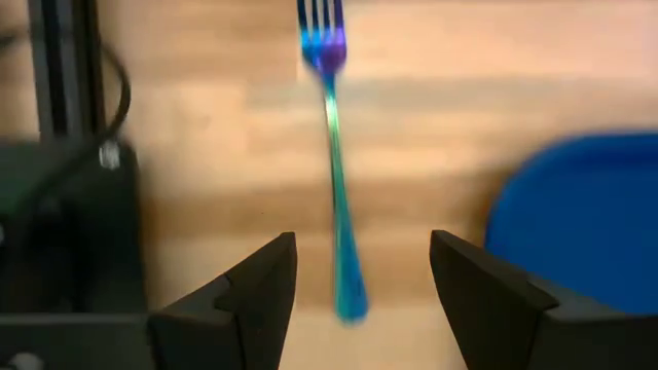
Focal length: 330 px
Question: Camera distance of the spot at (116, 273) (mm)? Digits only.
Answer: 167

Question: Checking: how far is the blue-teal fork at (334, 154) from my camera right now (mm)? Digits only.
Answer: 195

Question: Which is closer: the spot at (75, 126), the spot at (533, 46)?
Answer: spot at (75, 126)

